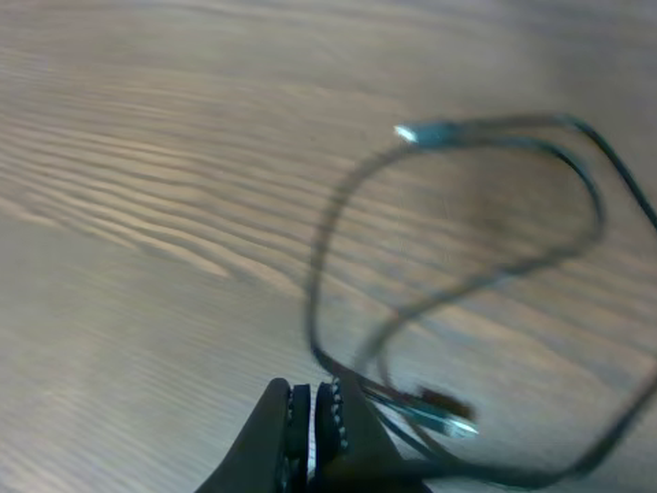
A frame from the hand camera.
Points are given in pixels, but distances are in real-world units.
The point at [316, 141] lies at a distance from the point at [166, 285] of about fourteen centimetres.
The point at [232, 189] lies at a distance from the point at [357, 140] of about nine centimetres.
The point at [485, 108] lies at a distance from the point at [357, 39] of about ten centimetres.
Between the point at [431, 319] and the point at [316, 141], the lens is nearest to the point at [431, 319].
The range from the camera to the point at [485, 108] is twenty-seven centimetres.
